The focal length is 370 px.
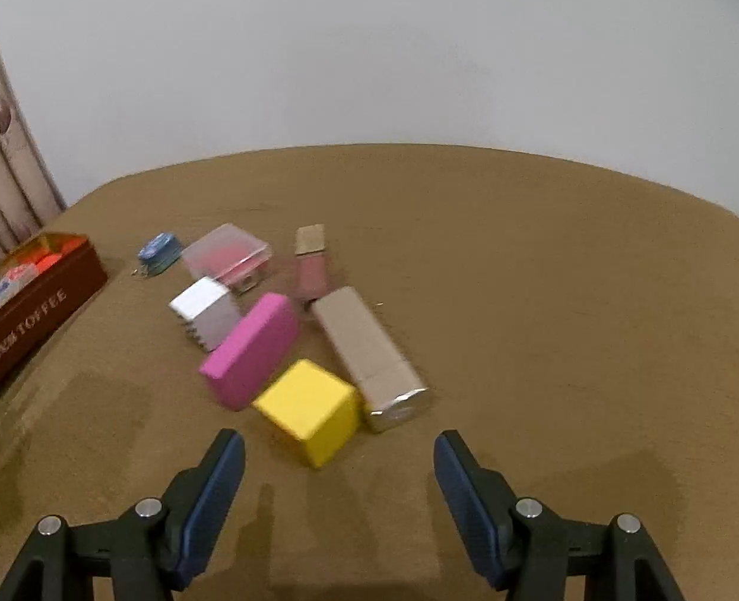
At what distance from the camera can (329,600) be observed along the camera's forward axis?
0.403 ft

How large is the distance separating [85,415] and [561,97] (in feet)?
1.981

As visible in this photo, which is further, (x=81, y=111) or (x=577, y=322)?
(x=81, y=111)

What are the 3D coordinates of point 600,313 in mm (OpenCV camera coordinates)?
(163, 6, 222)

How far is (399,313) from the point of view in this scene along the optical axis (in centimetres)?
24.4

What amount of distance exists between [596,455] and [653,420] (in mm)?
50

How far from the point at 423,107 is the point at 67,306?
1.614 ft

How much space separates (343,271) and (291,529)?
186 millimetres

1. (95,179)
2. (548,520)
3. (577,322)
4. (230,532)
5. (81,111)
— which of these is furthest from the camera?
(95,179)

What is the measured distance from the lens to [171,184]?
0.474 m

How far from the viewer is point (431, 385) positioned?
0.203 meters

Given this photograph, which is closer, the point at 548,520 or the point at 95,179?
the point at 548,520

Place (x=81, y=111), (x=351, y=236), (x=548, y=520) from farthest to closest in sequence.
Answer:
(x=81, y=111), (x=351, y=236), (x=548, y=520)

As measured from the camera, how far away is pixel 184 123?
53.6 cm

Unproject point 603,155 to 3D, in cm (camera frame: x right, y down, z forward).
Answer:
(32.0, -20.3, 39.9)

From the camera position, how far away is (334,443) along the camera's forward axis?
0.554 ft

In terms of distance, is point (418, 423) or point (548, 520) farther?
point (418, 423)

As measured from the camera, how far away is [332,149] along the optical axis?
0.447 m

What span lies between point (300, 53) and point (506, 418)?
0.502 m

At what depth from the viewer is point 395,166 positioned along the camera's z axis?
0.392 m

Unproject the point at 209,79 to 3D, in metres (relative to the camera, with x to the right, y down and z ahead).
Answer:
(-0.244, -0.359, 0.467)

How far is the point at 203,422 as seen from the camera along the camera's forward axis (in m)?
0.201

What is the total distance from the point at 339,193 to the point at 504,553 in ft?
1.145
